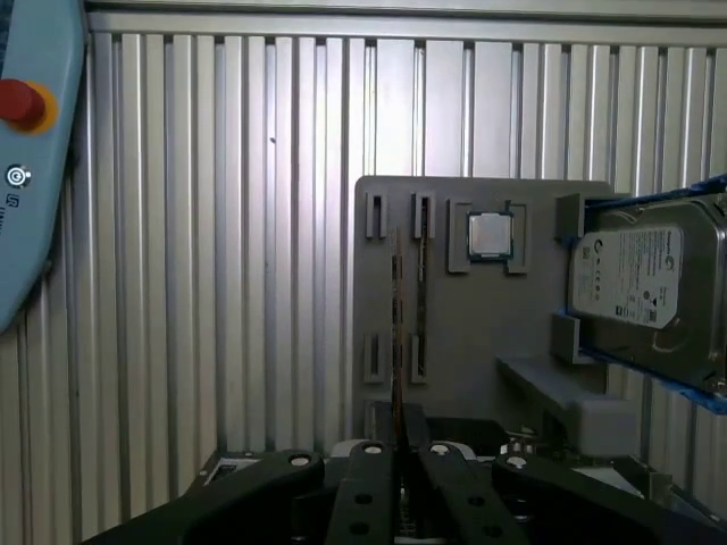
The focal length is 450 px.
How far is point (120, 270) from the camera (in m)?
0.359
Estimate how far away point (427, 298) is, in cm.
35.6
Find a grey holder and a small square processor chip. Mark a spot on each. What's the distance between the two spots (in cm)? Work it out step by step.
Grey holder: at (477, 329), depth ≈ 35.9 cm
Small square processor chip: at (491, 235), depth ≈ 34.3 cm
Offset across the image ≈ 7.4 cm
Depth offset = 35.9 - 34.3 = 1.6 cm
Distance = √(offset across the image² + depth offset²) = √(7.4² + 1.6²) = 7.6 cm
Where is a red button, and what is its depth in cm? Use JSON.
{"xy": [19, 102], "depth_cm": 29.8}
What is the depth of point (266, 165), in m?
0.356
